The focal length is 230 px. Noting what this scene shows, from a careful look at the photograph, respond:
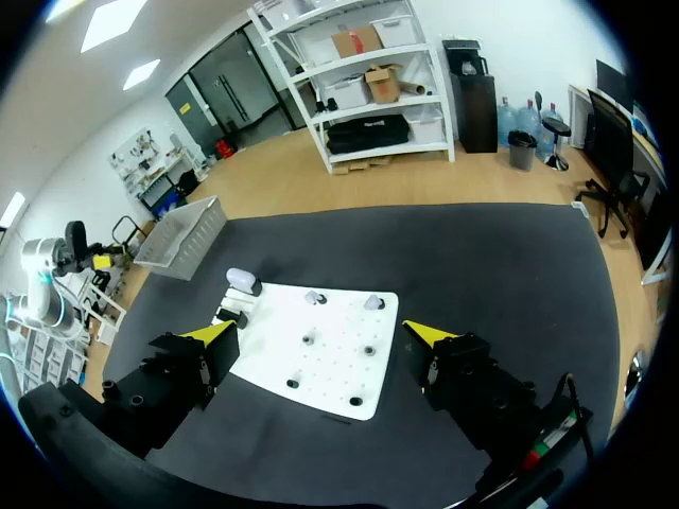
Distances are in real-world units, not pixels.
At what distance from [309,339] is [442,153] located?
202.8cm

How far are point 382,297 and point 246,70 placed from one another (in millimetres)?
4238

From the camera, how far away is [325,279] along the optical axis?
337 mm

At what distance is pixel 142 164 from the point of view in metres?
3.018

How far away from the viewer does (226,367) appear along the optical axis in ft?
0.275

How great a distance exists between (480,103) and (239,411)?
6.923ft

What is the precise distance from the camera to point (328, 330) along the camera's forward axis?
271mm

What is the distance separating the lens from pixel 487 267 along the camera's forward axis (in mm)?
243

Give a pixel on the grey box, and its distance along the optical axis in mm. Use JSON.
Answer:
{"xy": [186, 237], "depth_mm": 462}

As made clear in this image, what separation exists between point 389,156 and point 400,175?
31.2cm

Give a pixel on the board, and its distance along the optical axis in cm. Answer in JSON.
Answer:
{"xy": [319, 366], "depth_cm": 24.2}

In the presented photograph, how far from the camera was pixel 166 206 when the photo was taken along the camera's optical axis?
333.2 centimetres

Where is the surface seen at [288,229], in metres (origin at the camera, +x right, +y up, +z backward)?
(-0.079, 0.036, -0.454)

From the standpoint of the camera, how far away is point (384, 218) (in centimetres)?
37.3

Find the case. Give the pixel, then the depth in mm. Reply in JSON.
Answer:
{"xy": [242, 280], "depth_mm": 331}

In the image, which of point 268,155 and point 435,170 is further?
point 268,155

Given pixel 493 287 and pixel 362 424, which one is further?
pixel 493 287

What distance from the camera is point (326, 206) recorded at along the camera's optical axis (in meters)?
1.782

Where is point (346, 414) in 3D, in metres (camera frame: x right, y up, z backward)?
(0.021, -0.180, -0.193)

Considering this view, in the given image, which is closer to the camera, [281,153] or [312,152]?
[312,152]
